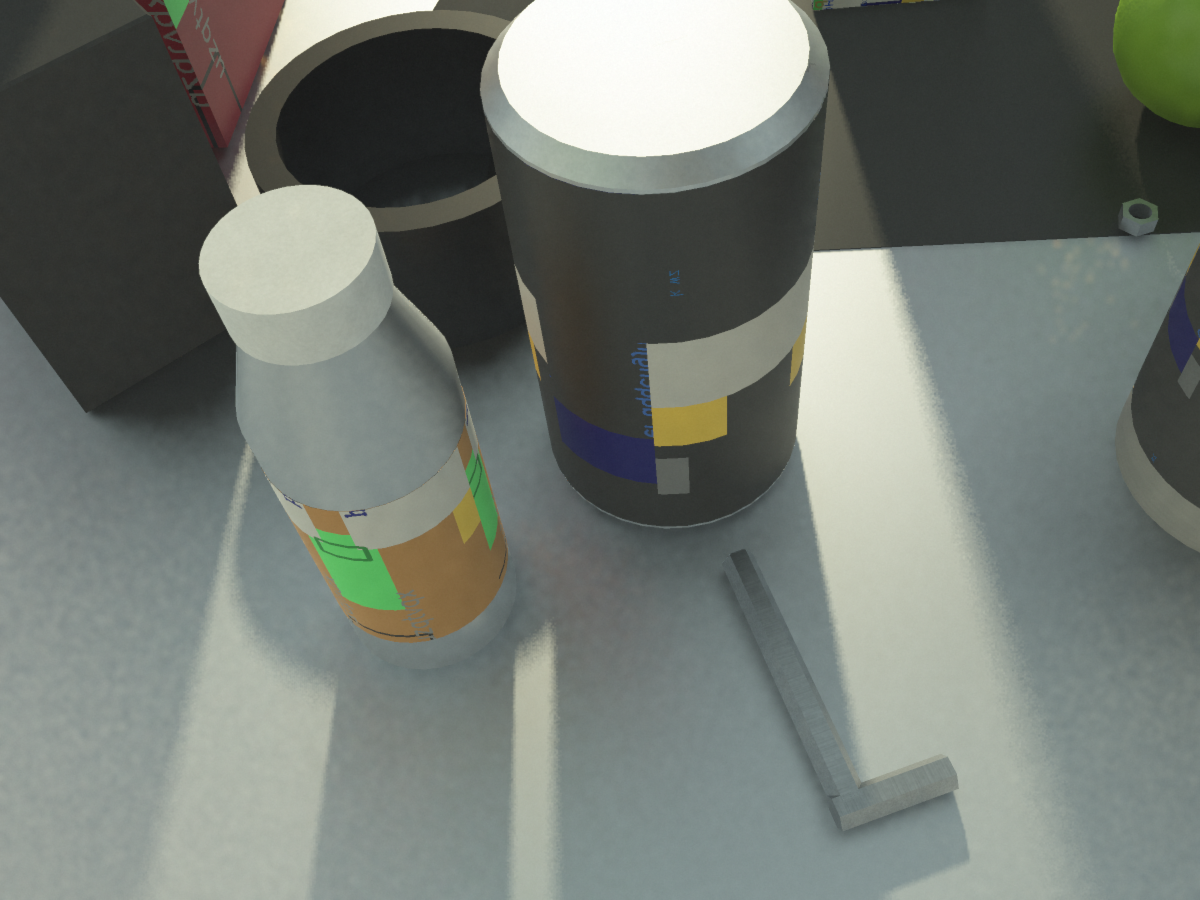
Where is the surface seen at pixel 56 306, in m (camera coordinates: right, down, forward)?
(-0.143, -0.038, 0.311)

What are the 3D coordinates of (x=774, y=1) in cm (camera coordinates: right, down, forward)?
(3.3, -8.6, 22.5)

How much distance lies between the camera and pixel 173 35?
36.5cm

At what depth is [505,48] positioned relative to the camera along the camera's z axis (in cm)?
22.4

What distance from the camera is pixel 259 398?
210 millimetres

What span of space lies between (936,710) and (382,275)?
16.0cm

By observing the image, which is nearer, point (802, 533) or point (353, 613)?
point (353, 613)

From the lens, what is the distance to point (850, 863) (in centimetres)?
25.1

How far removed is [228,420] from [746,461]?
15.0 centimetres

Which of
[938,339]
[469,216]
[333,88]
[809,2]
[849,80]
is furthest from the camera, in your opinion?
[809,2]

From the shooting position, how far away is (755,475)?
290 millimetres

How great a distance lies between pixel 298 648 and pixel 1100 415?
21.6 cm

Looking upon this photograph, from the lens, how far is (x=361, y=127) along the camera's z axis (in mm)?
371

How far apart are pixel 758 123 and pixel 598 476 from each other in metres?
0.108

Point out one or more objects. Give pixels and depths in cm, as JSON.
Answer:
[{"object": "bottle", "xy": [360, 425], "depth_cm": 21.1}, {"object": "nut", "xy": [1138, 211], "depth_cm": 34.8}]

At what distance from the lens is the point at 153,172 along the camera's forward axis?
12.00 inches

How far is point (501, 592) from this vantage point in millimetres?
282

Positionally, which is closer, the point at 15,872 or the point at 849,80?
the point at 15,872
